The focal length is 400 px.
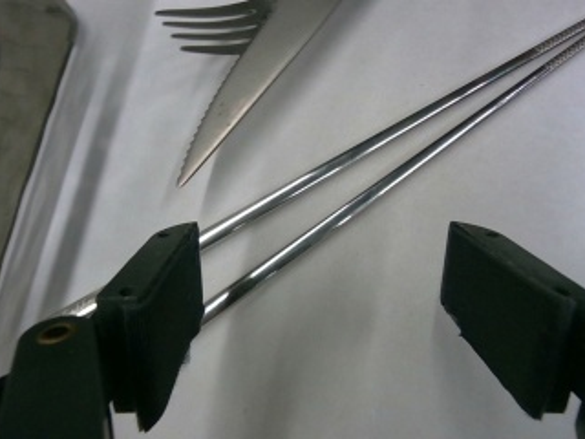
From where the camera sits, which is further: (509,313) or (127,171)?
(127,171)

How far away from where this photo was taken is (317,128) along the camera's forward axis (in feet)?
0.475

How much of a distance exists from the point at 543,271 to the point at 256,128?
0.103 m

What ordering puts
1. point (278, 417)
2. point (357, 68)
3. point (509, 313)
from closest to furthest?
point (509, 313) < point (278, 417) < point (357, 68)

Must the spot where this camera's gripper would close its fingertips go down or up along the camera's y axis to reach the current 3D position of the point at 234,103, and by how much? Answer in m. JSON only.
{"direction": "up", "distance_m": 0.046}

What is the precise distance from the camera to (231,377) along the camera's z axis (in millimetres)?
130

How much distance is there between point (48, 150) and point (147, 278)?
0.105 meters

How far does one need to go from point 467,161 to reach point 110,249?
0.130m

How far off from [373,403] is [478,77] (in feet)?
0.398

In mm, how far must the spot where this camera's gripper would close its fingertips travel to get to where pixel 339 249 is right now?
25

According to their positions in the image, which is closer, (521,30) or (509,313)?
(509,313)

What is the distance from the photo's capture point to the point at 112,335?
6.6 cm

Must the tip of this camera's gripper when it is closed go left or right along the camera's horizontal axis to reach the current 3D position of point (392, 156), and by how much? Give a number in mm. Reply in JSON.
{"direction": "right", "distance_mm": 27}

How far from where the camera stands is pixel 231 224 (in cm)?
13.9

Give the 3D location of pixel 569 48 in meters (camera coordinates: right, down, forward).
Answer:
(0.104, -0.064, 0.148)

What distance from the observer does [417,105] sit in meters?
0.146

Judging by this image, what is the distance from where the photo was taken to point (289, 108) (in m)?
0.146

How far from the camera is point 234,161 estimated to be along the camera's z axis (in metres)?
0.143

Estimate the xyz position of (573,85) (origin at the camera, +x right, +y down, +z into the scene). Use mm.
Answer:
(103, -50, 145)

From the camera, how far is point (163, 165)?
144mm

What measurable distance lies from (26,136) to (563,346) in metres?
0.162

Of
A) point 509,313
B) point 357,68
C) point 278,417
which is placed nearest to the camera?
point 509,313

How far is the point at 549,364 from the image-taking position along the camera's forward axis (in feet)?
0.225

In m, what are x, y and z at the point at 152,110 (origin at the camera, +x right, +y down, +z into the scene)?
(-0.052, -0.041, 0.148)

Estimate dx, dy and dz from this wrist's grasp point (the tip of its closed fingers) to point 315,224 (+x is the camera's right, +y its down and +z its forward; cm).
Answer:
(-0.1, -0.6, 2.5)

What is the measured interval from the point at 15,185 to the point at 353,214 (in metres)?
0.117
